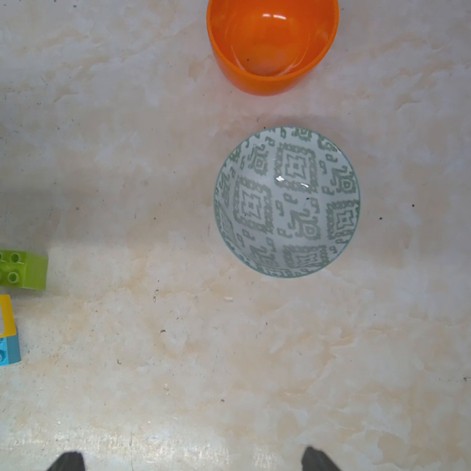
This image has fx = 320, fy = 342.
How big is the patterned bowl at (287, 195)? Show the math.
True span ≈ 11.4 cm
Edge pixels: (214, 202), (360, 202)
Span in pixels = 360 - 214 = 146 px
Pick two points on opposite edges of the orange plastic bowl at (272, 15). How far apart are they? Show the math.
True span ≈ 10.3 cm
Edge pixels: (208, 35), (335, 35)
Span in pixels = 335 - 208 = 127 px
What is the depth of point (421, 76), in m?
0.305
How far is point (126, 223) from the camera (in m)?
0.315
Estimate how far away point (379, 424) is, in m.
0.290
